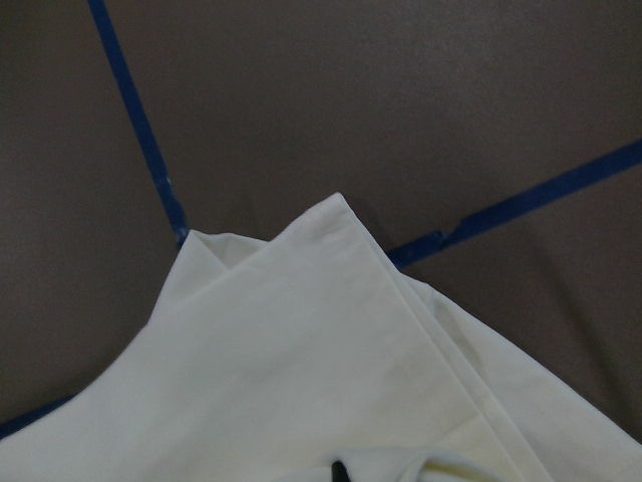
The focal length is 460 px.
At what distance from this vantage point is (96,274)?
0.27 m

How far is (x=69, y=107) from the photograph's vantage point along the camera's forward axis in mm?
286

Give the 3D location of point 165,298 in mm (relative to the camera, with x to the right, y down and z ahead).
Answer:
(-83, 31, 245)

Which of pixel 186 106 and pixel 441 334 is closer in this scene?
pixel 441 334

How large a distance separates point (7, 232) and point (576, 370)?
32.7 cm

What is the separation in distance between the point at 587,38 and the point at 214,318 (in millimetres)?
228

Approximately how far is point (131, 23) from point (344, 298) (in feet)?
0.69

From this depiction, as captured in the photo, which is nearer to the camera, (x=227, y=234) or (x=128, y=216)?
(x=227, y=234)

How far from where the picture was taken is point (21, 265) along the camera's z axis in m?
0.28

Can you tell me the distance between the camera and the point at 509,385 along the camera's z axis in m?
0.21

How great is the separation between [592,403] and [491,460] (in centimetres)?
5.2

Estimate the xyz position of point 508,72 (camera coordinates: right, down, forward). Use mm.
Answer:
(91, -82, 228)

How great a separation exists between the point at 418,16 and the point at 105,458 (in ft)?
0.93

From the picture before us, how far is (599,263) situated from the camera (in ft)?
0.69

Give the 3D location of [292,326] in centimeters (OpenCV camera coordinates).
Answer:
(-1.5, 4.3, 22.9)

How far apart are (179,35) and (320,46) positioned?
0.09 m

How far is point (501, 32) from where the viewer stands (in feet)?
0.76

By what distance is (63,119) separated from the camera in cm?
28.6

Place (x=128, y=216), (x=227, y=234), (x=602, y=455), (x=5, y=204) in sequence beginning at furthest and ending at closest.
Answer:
(x=5, y=204)
(x=128, y=216)
(x=227, y=234)
(x=602, y=455)

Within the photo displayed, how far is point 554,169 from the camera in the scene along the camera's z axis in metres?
0.22

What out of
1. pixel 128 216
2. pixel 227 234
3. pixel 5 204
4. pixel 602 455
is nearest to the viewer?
pixel 602 455

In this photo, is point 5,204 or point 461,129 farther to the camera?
point 5,204

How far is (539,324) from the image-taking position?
213 millimetres
